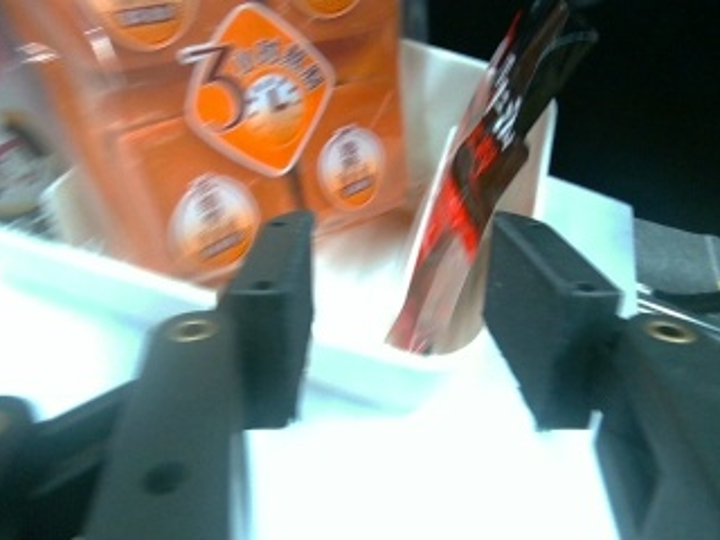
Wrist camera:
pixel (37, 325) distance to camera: 211 millimetres
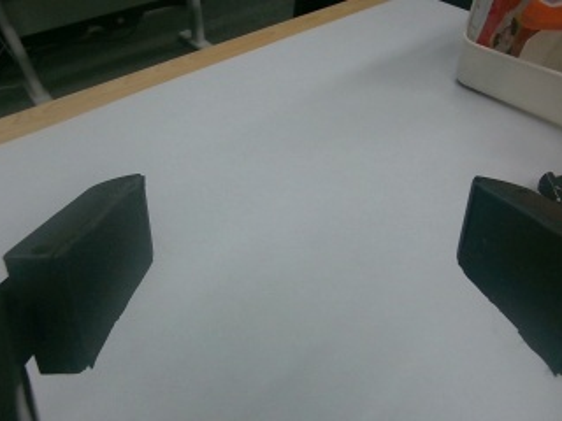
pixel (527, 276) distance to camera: 76 millimetres
